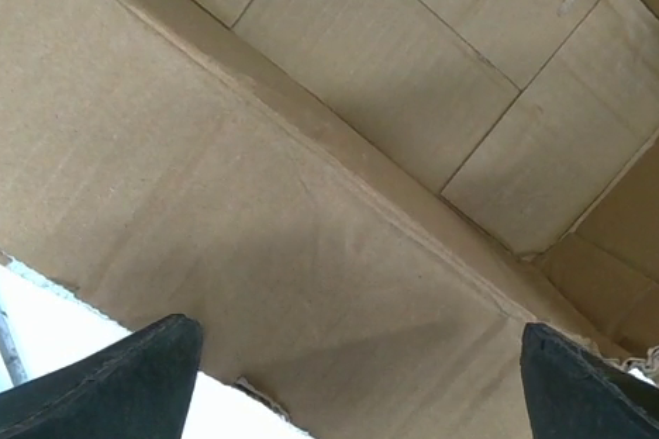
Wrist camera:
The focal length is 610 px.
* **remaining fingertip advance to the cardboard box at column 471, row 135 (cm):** 15
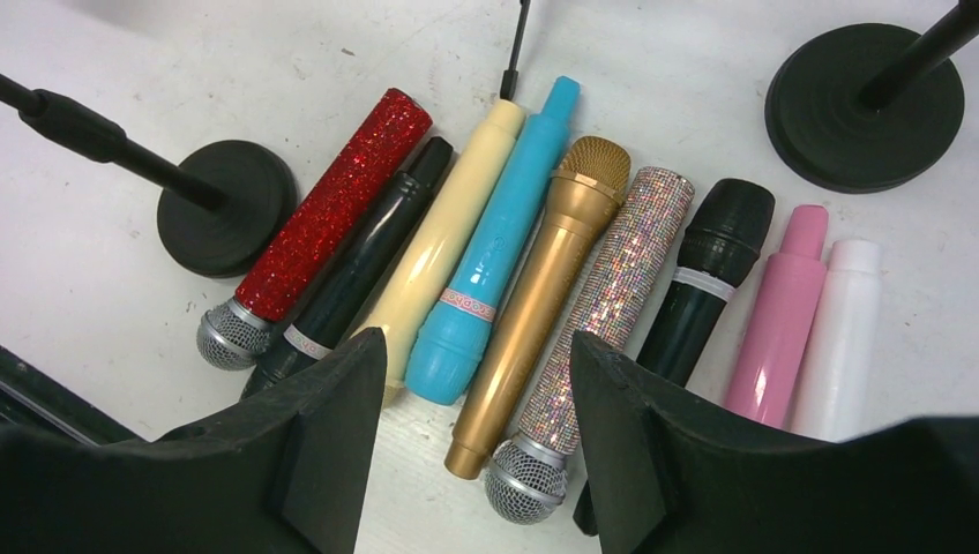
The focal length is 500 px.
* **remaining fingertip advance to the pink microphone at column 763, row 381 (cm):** 6
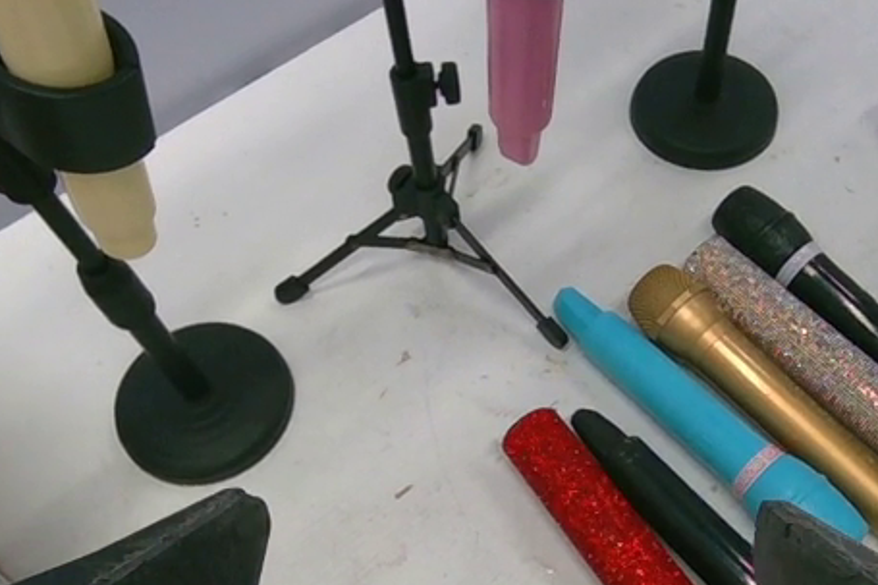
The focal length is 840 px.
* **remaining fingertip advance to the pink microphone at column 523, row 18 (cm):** 26
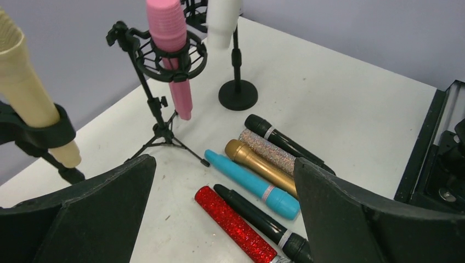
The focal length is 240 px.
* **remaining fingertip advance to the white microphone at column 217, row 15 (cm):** 16
